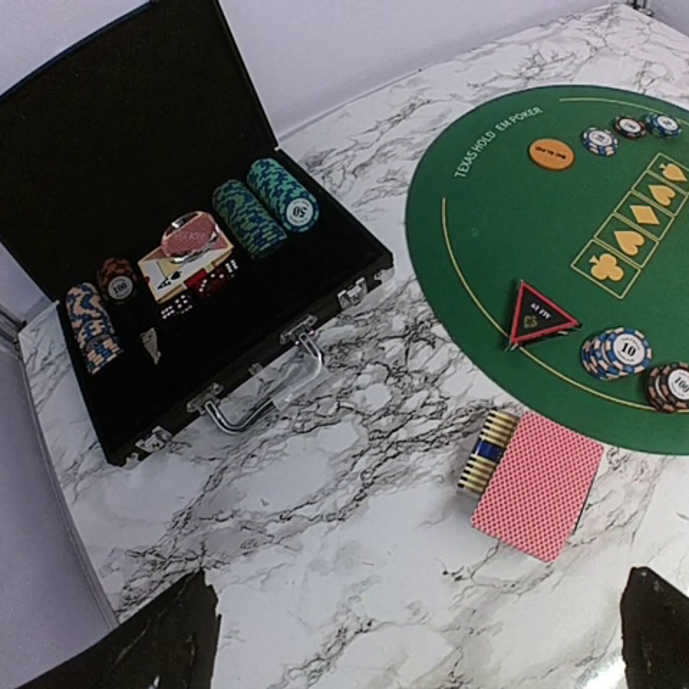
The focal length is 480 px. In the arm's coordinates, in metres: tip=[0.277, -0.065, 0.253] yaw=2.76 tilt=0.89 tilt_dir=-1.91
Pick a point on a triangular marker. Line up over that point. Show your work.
Triangular marker: at (538, 319)
Where the gripper would land: (438, 586)
Offset right in the picture ≈ 0.090 m
Offset up in the picture ≈ 0.203 m
Picture right, in the arm's axes = (cos(yaw), sin(yaw)) = (cos(2.76), sin(2.76)) = (-0.928, 0.372)
Picture up, in the arm's axes = (-sin(yaw), cos(yaw)) = (-0.372, -0.928)
Move = offset right * picture right + offset up * picture up = 0.090 * (-0.928, 0.372) + 0.203 * (-0.372, -0.928) = (-0.159, -0.155) m
Goal = tip + move = (0.277, -0.065) + (-0.159, -0.155) = (0.118, -0.220) m
Distance to move = sqrt((-0.159)^2 + (-0.155)^2) = 0.222 m
Lined up already (within 0.02 m)? 0.222 >= 0.02, so no
